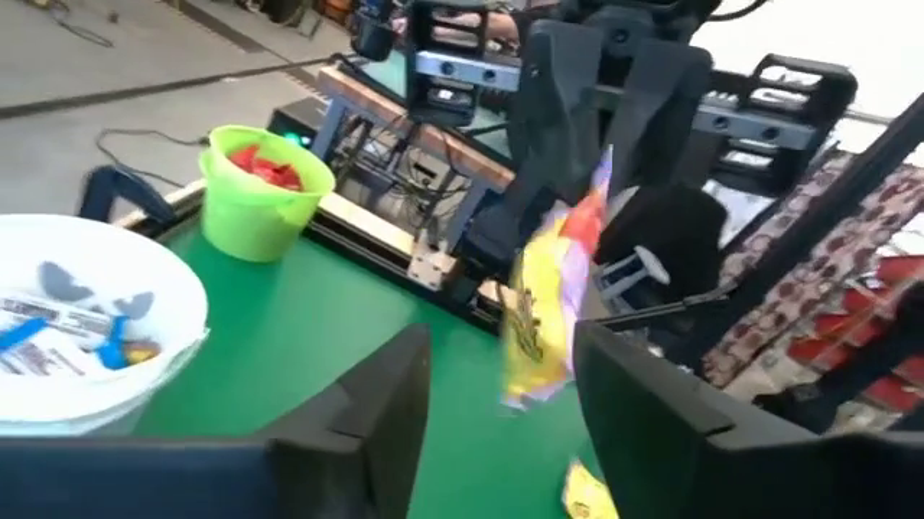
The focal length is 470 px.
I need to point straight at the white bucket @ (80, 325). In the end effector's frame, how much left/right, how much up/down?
Left by 28.9 cm, down by 10.1 cm.

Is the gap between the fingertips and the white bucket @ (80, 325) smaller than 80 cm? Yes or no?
Yes.

